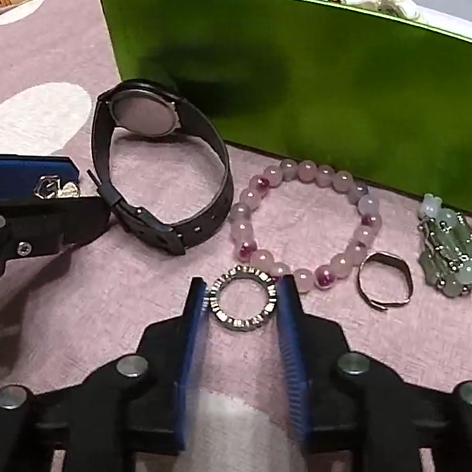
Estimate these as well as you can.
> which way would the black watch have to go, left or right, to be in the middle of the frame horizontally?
right
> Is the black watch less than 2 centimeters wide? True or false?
False.
